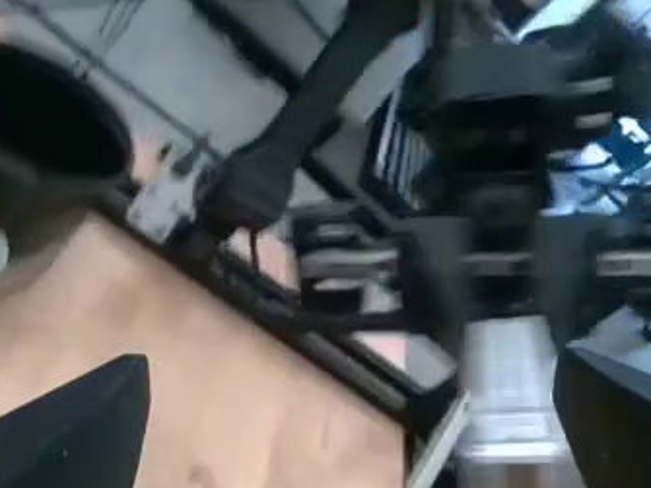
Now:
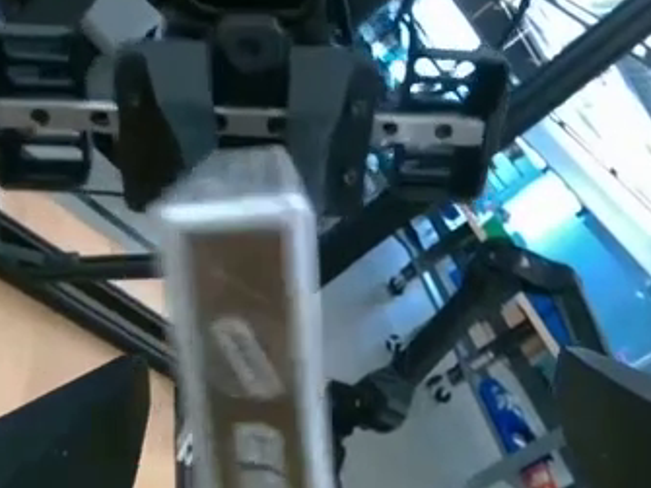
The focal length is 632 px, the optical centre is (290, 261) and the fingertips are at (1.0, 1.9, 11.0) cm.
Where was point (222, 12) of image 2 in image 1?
[474, 181]
